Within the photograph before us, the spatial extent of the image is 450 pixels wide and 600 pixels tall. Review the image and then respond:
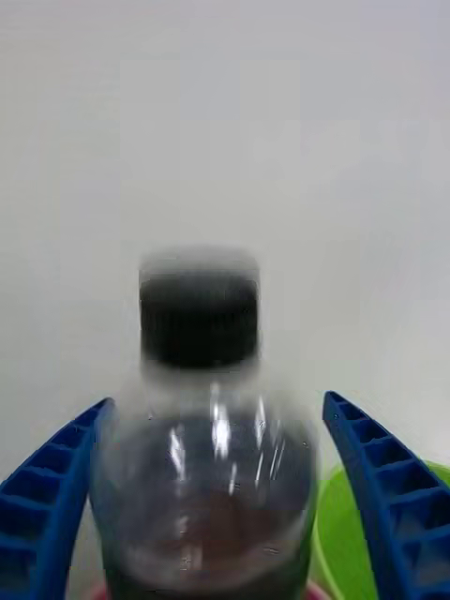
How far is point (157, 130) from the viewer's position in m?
0.236

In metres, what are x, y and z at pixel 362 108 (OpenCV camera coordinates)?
(0.110, -0.154, 0.290)

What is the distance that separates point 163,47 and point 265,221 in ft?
0.435

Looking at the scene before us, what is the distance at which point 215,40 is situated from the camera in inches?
9.20

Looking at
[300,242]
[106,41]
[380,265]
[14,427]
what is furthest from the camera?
[380,265]

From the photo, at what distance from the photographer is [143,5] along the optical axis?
0.213 meters

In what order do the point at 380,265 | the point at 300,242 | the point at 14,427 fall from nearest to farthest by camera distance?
the point at 14,427, the point at 300,242, the point at 380,265

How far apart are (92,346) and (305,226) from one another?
0.625 feet

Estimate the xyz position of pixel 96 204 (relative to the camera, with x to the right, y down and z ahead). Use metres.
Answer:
(-0.081, -0.062, 0.234)

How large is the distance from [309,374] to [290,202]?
0.562ft

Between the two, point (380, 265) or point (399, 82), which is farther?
point (380, 265)

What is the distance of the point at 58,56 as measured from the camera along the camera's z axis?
0.206m

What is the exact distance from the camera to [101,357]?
0.873 ft

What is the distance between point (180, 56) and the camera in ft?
0.750

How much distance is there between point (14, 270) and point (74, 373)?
0.082m

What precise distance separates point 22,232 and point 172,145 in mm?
109

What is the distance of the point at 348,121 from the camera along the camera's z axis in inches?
11.38

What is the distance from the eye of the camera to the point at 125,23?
0.697ft

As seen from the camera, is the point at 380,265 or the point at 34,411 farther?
the point at 380,265

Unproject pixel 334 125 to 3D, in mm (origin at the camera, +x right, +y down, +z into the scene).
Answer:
(86, -138, 285)

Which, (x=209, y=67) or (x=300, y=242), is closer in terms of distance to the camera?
(x=209, y=67)

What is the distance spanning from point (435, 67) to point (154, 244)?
0.908ft

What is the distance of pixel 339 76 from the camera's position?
0.275 meters
